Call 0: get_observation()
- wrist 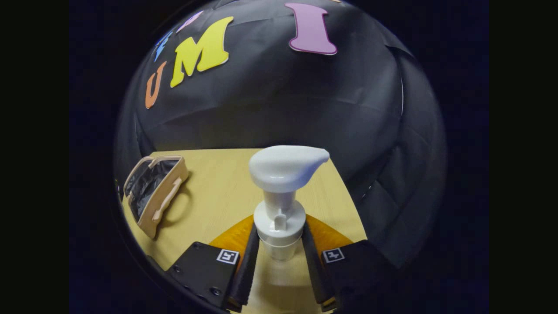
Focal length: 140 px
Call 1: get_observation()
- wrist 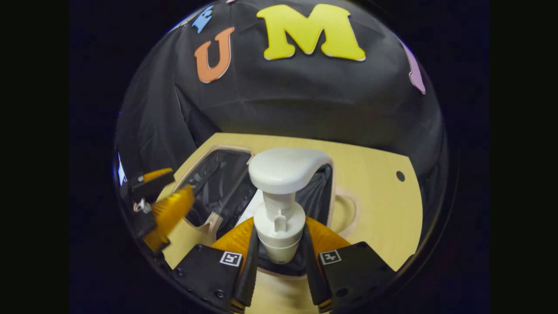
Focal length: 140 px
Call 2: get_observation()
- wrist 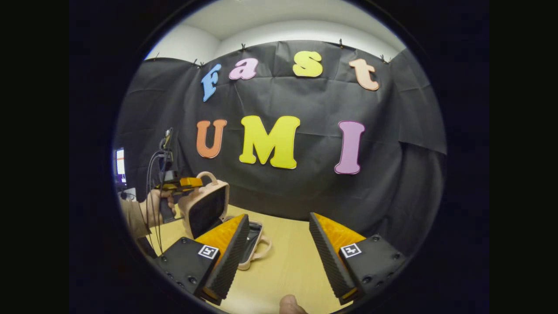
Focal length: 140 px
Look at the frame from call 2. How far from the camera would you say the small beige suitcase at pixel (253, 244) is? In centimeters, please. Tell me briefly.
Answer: Depth: 51.5 cm.
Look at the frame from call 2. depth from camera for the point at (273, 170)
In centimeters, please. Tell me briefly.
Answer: It's about 81.1 cm away.
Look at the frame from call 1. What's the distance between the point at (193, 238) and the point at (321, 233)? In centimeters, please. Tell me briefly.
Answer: Straight line: 37.8 cm.
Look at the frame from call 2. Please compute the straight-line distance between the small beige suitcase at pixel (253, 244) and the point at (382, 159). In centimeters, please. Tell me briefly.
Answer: Best guess: 83.5 cm.
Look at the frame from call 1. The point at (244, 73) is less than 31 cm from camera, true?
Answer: no
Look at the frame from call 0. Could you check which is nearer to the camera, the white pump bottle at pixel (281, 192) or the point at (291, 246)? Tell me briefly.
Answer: The white pump bottle at pixel (281, 192) is closer.
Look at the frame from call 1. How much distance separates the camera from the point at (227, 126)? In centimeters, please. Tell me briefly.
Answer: 68.9 cm or so.
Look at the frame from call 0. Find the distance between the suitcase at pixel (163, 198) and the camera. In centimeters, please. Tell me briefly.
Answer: The camera is 25.9 cm from the suitcase at pixel (163, 198).
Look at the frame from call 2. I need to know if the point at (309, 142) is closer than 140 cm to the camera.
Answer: yes
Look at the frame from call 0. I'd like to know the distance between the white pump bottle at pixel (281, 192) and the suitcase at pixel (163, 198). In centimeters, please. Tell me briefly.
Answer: 35.1 cm
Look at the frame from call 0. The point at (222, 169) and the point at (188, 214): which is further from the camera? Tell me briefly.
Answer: Looks like the point at (222, 169).
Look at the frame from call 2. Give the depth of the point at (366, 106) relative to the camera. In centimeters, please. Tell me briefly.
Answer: About 65.0 cm.
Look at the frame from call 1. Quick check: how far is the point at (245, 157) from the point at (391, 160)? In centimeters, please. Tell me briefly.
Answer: Around 53.1 cm.
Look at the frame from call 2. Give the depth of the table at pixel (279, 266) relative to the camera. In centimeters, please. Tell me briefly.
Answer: That's 42.5 cm.
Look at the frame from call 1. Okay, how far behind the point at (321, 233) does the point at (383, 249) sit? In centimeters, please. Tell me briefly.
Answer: Around 9.6 cm deeper.
